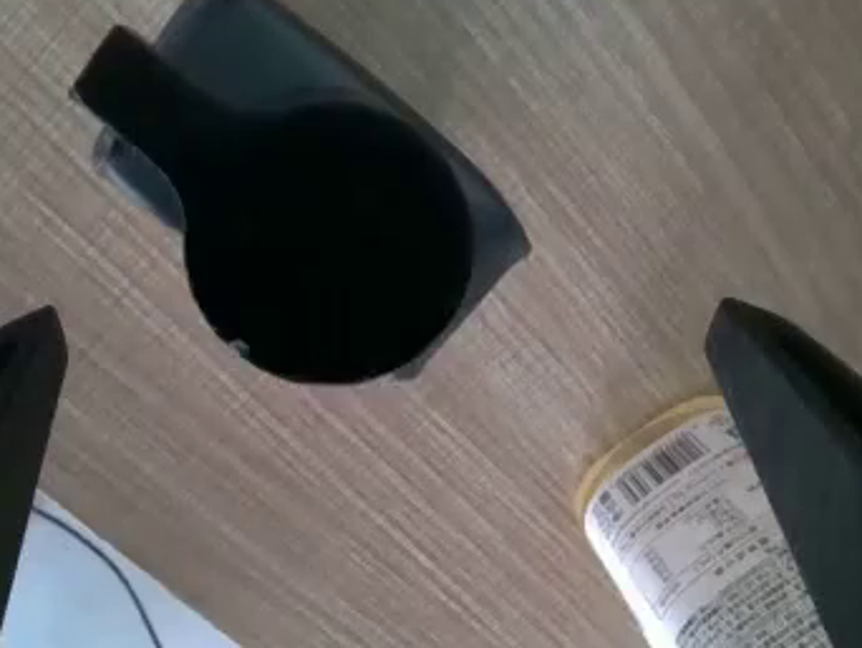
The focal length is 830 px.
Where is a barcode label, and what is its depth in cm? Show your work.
Position in the image: (681, 450)
Opposite edges: (623, 493), (696, 440)
Size in pixels = sqrt((696 - 623)^2 + (493 - 440)^2) = 90 px
Actual size: about 2.6 cm
Distance from the camera = focal length * actual size / size in pixels = 830 * 2.6 / 90 = 24.0 cm
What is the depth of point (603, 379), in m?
0.245
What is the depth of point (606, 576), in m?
0.270
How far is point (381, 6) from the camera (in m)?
0.205
